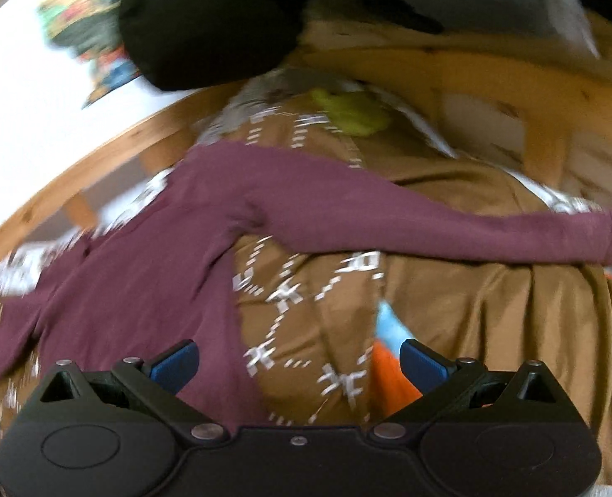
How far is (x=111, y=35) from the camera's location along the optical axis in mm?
422

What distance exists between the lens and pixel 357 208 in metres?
0.276

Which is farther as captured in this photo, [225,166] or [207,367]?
[225,166]

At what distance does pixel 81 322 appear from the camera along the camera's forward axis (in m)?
0.344

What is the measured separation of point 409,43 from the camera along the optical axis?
33.3 centimetres

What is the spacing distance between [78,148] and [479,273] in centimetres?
70.8

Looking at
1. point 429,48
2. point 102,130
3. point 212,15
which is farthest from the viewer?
point 102,130

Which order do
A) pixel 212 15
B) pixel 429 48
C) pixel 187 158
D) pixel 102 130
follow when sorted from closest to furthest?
pixel 212 15 < pixel 429 48 < pixel 187 158 < pixel 102 130

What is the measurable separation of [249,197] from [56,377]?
301 mm

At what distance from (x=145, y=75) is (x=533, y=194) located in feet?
1.516

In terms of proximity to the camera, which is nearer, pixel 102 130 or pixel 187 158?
pixel 187 158

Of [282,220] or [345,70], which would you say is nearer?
[282,220]

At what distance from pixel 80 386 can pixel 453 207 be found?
0.294 meters

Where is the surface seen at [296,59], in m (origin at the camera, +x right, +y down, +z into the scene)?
(-0.017, -0.385, 0.547)

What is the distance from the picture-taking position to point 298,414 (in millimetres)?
215

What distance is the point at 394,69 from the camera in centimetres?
37.9

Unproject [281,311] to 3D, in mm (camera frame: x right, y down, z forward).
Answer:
(-23, 60, 292)

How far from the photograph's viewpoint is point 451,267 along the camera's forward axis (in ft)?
0.698

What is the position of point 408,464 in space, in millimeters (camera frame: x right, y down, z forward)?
(19, 38, 43)

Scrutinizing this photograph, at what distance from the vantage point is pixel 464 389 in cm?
6.8

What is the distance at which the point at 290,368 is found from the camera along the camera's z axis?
0.250m

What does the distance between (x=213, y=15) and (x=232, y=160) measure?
0.190 meters

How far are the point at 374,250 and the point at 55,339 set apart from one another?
1.493ft
